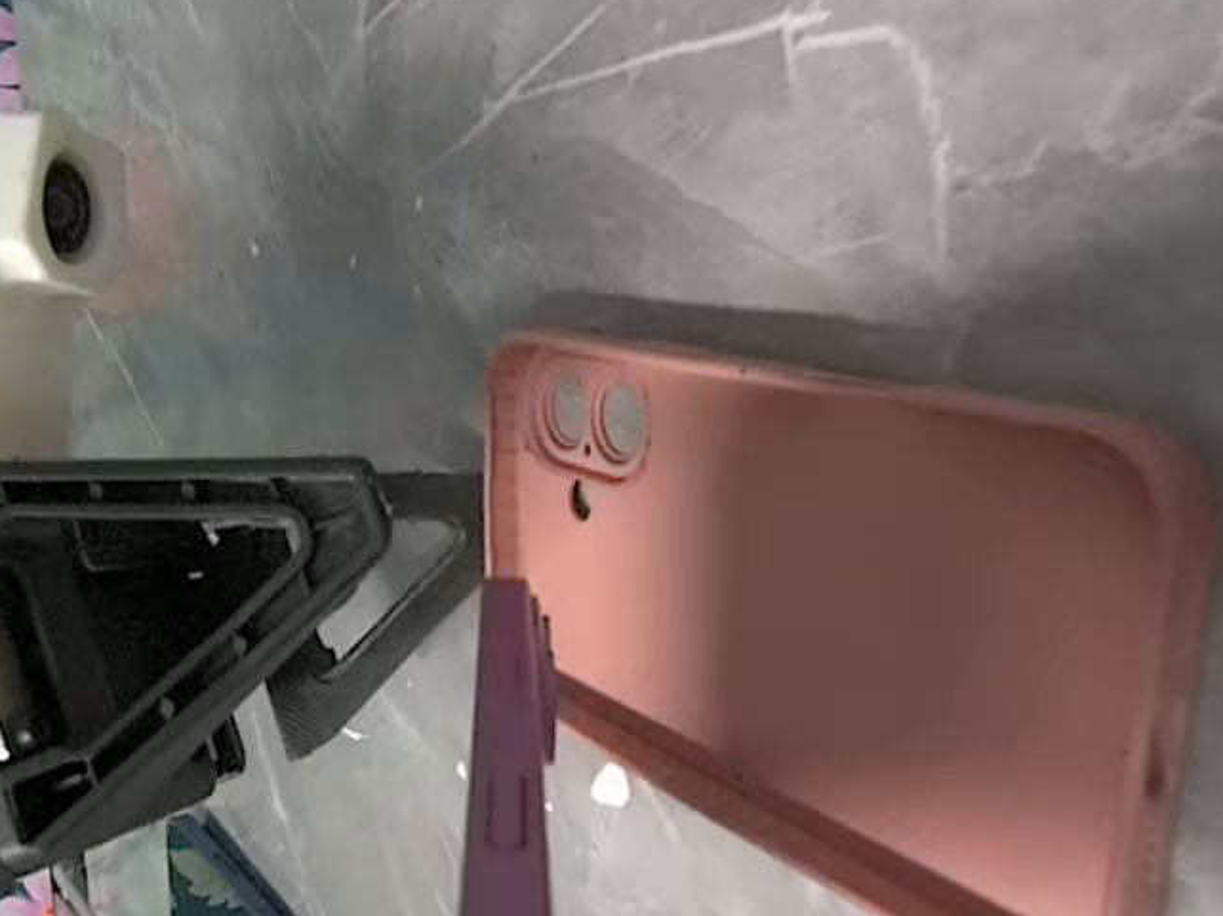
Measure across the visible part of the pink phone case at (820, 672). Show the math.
True span ≈ 7.5 cm
Edges: (791, 863), (865, 383)
Span in the image = √((865 − 791)² + (863 − 383)²) = 486 px
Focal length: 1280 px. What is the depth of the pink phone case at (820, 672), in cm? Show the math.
Depth = focal length × true span ÷ span in the image = 1280 × 7.5 ÷ 486 = 19.8 cm
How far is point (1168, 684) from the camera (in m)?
0.16
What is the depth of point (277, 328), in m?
0.39
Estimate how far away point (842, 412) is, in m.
0.20
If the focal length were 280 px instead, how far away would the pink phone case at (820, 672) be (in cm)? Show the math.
Depth = focal length × true span ÷ span in the image = 280 × 7.5 ÷ 486 = 4.3 cm
